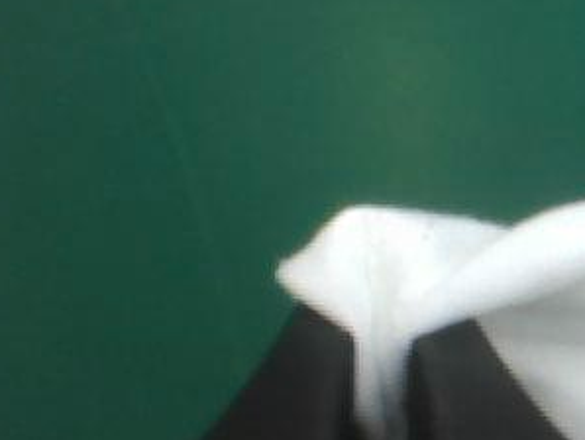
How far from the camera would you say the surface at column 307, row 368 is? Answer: roughly 9.5 centimetres
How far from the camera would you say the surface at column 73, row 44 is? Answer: roughly 44.5 centimetres
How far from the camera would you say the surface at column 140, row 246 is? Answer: roughly 39.0 centimetres
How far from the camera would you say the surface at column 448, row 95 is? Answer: roughly 33.7 centimetres
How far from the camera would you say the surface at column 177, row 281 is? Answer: roughly 37.5 centimetres
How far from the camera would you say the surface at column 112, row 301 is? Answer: roughly 38.9 centimetres
